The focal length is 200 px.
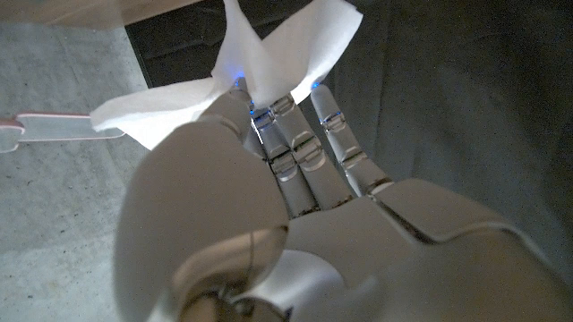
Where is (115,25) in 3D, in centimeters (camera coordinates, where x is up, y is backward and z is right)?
(43.1, -66.2, -55.2)

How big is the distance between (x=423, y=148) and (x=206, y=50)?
63.5cm

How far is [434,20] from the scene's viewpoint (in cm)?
35.9

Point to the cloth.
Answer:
(268, 54)

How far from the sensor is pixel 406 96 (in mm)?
419

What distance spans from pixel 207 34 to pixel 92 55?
0.492m

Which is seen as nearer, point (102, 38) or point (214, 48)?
point (214, 48)

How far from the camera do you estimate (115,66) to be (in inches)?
30.77

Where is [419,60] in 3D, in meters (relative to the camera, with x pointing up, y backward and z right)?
(0.190, -0.388, 0.268)

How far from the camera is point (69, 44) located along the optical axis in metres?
0.671

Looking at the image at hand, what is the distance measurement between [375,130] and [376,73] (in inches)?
4.50

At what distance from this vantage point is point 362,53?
1.395 feet

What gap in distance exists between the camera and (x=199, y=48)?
612 millimetres

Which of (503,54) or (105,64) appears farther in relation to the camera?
(105,64)

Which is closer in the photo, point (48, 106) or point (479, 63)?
point (479, 63)

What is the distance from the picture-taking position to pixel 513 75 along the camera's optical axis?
13.44 inches

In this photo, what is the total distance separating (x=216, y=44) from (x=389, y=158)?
55.5cm

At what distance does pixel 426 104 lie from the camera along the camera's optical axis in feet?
1.341
